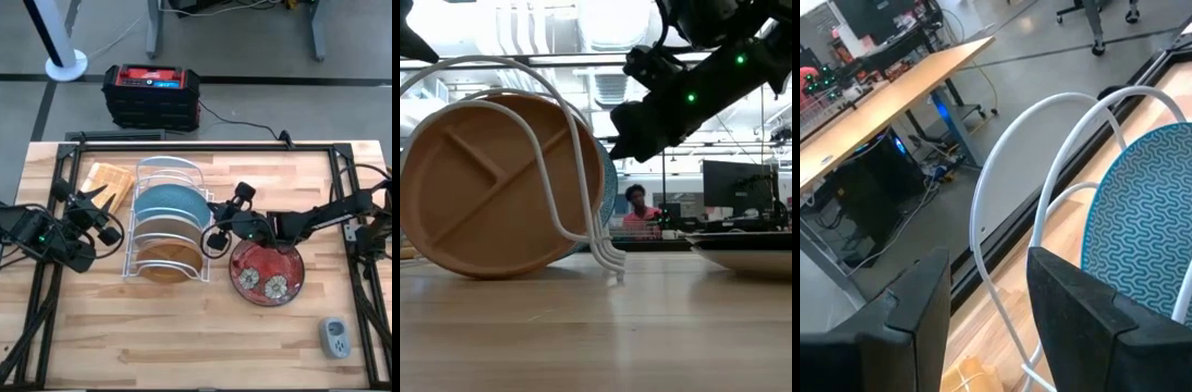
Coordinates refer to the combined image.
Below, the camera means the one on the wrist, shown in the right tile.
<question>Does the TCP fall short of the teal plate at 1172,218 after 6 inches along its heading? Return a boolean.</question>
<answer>false</answer>
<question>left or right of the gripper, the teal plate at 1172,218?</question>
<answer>right</answer>
